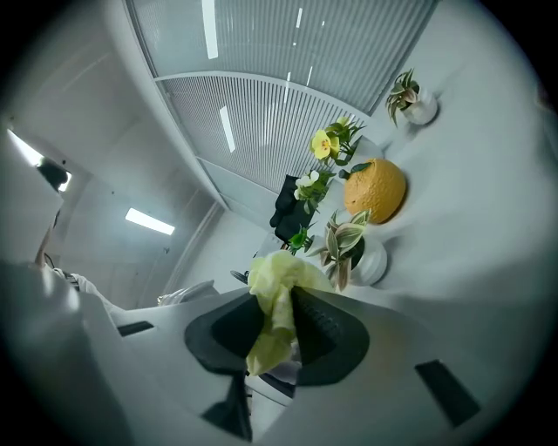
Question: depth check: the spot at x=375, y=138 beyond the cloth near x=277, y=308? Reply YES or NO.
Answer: YES

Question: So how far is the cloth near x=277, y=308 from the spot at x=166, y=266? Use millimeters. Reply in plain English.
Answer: Taking depth into account, the cloth near x=277, y=308 and the spot at x=166, y=266 are 4305 mm apart.

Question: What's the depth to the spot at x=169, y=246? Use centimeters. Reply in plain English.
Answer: The distance between the lens and the spot at x=169, y=246 is 277.9 cm.

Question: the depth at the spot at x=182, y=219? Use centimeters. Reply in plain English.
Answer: The camera sees the spot at x=182, y=219 at a depth of 287.8 cm.

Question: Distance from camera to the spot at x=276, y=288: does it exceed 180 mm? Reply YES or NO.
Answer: NO

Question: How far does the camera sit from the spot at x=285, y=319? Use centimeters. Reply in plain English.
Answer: The distance from the camera to the spot at x=285, y=319 is 8.8 cm.

